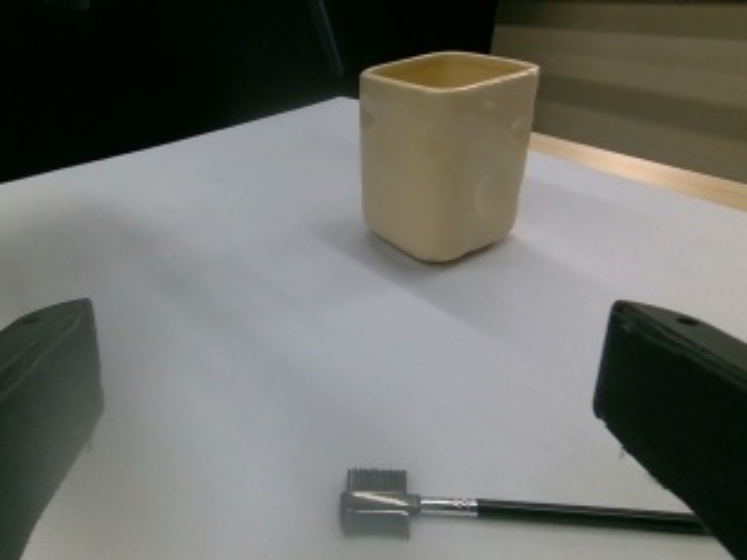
<question>Estimate how far the comb brush near (509, 509) lies from the cup near (445, 150) in the physical scene.</question>
<answer>About 18.1 cm.</answer>
<question>Edge to edge, how wide is the cup near (445, 150)?</question>
<answer>About 9.9 cm.</answer>
<question>Work out whether the comb brush near (509, 509) or the cup near (445, 150) is the more distant one.</question>
<answer>The cup.</answer>
